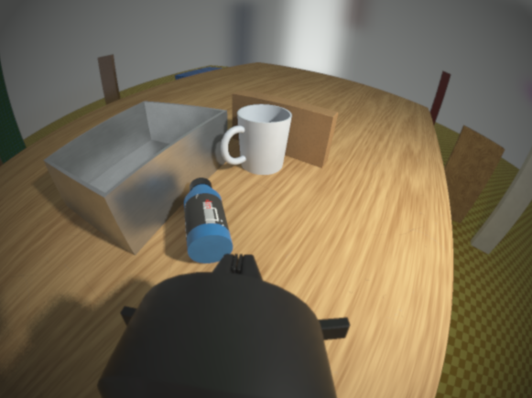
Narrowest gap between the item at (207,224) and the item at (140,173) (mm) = 9
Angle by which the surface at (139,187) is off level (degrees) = 90
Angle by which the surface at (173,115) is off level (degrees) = 90
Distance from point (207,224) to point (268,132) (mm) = 159
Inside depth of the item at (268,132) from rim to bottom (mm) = 86
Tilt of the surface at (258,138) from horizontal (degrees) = 87
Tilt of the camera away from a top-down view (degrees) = 49
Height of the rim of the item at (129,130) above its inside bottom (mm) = 84
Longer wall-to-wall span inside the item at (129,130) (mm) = 214
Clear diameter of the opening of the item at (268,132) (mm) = 76
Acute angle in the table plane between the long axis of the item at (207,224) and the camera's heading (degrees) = 20
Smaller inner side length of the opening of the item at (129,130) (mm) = 182
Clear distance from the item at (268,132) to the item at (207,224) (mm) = 49
